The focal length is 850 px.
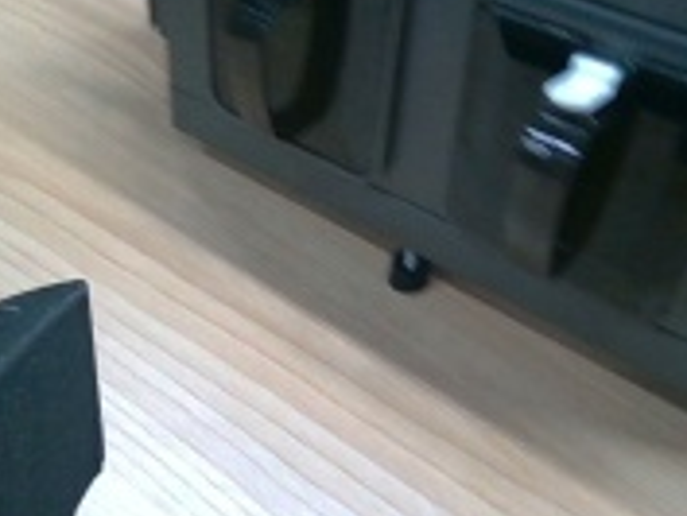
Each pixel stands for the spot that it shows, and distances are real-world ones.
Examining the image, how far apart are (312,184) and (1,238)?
12.7cm

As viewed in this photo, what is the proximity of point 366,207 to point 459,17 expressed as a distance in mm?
90

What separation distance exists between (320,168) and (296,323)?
0.196 ft

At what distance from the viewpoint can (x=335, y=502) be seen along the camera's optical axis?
0.259m

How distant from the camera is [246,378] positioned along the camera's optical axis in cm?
29.3

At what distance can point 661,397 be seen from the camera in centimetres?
29.2

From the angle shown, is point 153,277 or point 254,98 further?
point 153,277

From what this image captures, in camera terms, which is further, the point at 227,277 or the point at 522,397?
the point at 227,277

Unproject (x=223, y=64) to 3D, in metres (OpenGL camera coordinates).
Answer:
(-0.045, 0.073, -0.320)

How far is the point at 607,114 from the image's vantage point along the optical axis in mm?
218

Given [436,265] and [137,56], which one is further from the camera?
[137,56]

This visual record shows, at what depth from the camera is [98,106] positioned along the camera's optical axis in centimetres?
41.0

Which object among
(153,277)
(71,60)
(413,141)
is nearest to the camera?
(413,141)

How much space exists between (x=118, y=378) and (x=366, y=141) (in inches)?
4.69

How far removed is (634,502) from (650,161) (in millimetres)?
109

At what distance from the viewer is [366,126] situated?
0.960 ft

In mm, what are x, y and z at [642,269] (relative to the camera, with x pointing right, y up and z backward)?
(88, -4, -248)

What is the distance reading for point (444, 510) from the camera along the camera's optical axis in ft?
0.847

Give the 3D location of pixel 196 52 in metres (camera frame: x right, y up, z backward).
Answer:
(-0.057, 0.080, -0.332)

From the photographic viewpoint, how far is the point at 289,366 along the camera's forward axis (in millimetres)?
298

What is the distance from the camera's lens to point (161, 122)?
1.316 ft

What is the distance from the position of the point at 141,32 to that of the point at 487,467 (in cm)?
31.2

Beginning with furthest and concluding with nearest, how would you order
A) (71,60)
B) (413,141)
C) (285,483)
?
1. (71,60)
2. (413,141)
3. (285,483)
